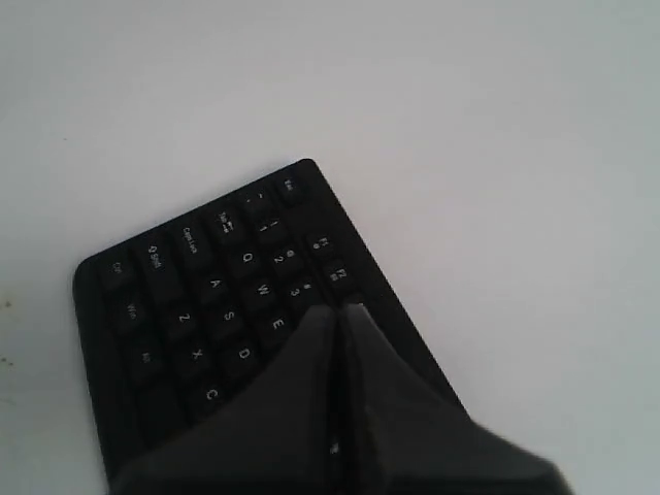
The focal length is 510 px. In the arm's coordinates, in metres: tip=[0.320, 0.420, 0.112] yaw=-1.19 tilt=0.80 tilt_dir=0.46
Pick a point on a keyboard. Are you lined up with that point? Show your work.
Keyboard: pixel (189, 306)
Going straight down, the gripper lands at: (347, 418)
Error right in the image ≈ -0.076 m
Error up in the image ≈ 0.049 m
Image right, in the arm's axes = (cos(yaw), sin(yaw)) = (cos(-1.19), sin(-1.19)) = (0.372, -0.928)
Image up, in the arm's axes = (-sin(yaw), cos(yaw)) = (0.928, 0.372)
Move = error right * image right + error up * image up = -0.076 * (0.372, -0.928) + 0.049 * (0.928, 0.372) = (0.017, 0.089) m
New position = tip + move = (0.320, 0.420) + (0.017, 0.089) = (0.337, 0.509) m
Distance to move = sqrt(0.017^2 + 0.089^2) = 0.091 m
Lined up (within 0.02 m)? 0.091 >= 0.02, so no
